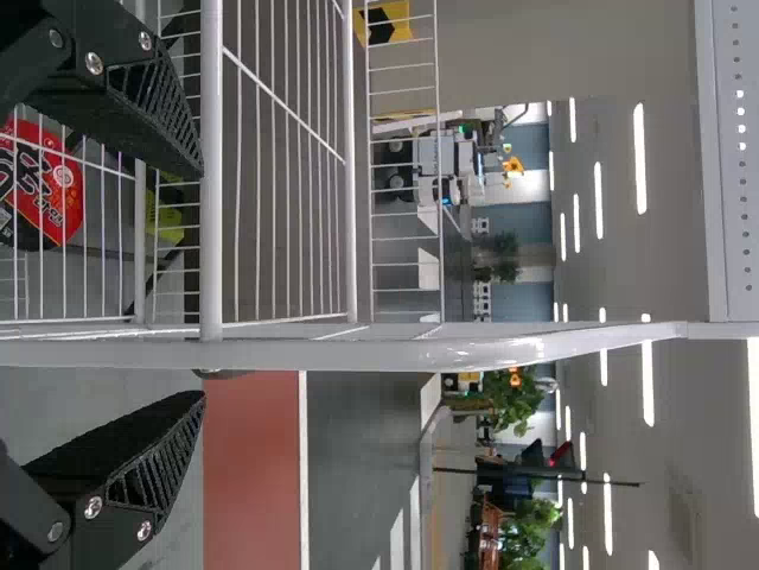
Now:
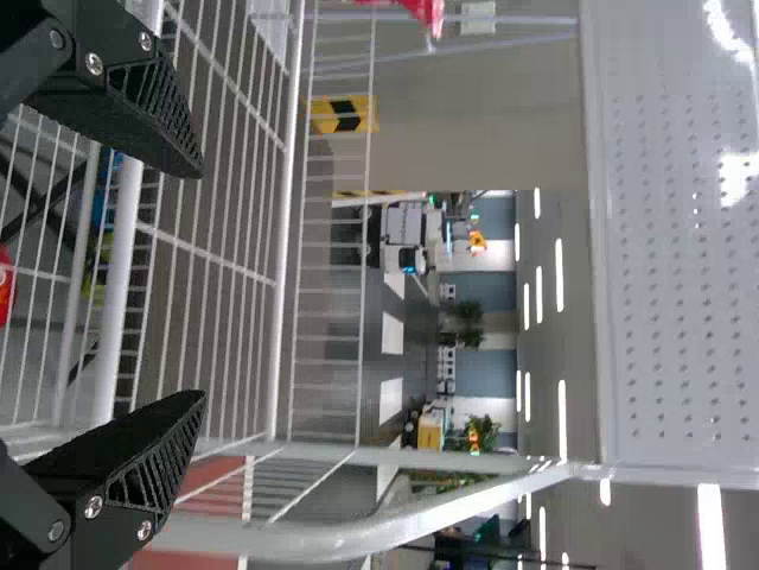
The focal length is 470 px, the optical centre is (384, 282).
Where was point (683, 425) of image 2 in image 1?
out of view
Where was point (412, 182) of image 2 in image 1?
[448, 99]
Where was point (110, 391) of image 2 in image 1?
[221, 223]
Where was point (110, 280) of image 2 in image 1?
[208, 108]
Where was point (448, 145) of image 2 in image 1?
[488, 52]
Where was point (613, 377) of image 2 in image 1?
[722, 230]
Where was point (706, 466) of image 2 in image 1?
out of view
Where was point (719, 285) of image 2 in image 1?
out of view
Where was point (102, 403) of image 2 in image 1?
[215, 234]
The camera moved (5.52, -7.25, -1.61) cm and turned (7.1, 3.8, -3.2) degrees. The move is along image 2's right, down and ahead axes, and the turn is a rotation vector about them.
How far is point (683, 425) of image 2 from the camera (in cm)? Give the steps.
Match in image 1: out of view, so can't triangulate
Depth by eye ≈ 44.9 cm
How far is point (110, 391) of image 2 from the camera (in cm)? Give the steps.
Match in image 1: (221, 223)
Lens distortion: small
Without the rotation = (221, 223) rotated by (-7.1, -3.8, 3.2) degrees = (189, 271)
Disparity in y = 271 − 391 = -120 px
Pixels from centre = 271 − 282 = -11 px
Depth = (focal length × move down − pixels from centre × move ahead) / disparity = (470 × (-7.25) − (-11) × (-1.61)) / (-120) = (-3407.5 − 17.71) / (-120) = -3425.21 / (-120) = 28.5 cm
